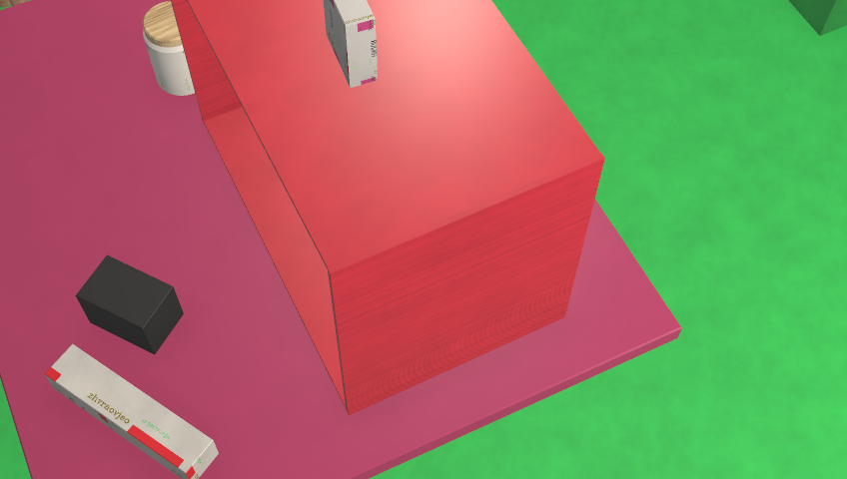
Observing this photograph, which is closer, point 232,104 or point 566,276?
point 566,276

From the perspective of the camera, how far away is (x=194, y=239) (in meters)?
1.365

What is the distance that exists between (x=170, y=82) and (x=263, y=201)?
0.706 feet

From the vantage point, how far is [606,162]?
219.4 centimetres

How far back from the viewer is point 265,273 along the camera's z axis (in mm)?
1340

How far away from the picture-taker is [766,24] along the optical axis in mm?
2387

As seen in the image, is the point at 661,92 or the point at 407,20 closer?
the point at 407,20

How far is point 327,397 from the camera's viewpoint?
1257 mm

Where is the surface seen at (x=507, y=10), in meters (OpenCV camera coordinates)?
(0.183, -0.496, 2.402)

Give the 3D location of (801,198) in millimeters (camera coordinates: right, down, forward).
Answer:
(733, -80, 2153)

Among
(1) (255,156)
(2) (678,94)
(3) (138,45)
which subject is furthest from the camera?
(2) (678,94)

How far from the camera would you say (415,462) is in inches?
73.50

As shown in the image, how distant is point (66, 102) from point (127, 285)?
35.2 cm

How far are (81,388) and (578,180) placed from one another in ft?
1.934

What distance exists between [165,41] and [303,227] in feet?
0.956

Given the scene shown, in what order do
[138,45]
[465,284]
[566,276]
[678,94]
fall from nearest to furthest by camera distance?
[465,284] → [566,276] → [138,45] → [678,94]

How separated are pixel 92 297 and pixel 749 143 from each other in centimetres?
143.8

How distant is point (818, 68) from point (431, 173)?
1.561 meters

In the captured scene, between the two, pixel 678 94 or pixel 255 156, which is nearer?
pixel 255 156

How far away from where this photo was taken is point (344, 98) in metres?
1.073

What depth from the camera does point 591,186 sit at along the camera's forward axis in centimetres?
107.1

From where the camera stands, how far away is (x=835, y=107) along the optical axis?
2.270 metres

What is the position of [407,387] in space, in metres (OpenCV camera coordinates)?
(-0.019, 0.168, 1.259)
